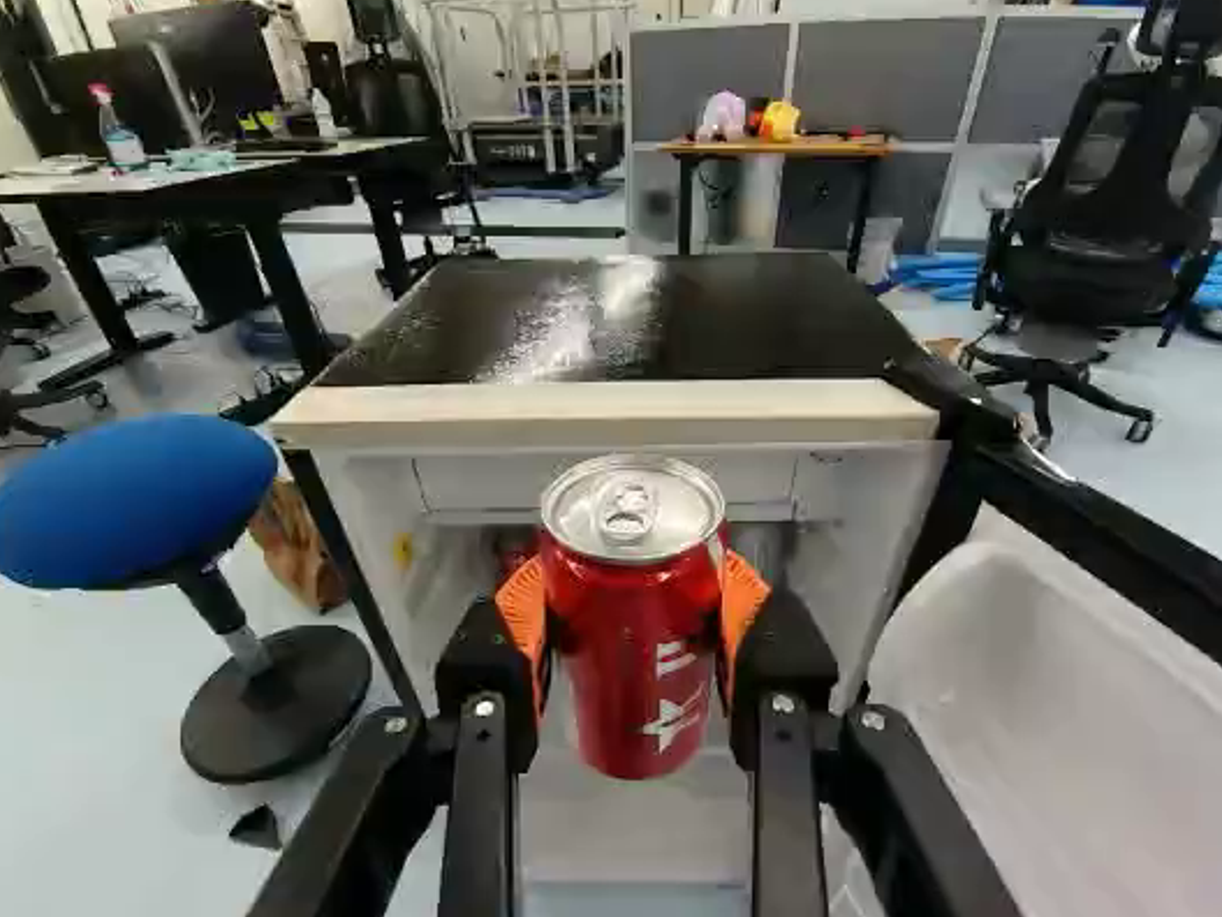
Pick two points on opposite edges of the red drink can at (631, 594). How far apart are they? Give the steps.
Actual size: about 11.6 cm
Edge pixels: (631, 457), (631, 776)
Size in the image = 776 - 457 = 319 px
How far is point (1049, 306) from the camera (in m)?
1.641
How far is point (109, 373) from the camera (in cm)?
248.8
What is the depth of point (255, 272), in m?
3.131
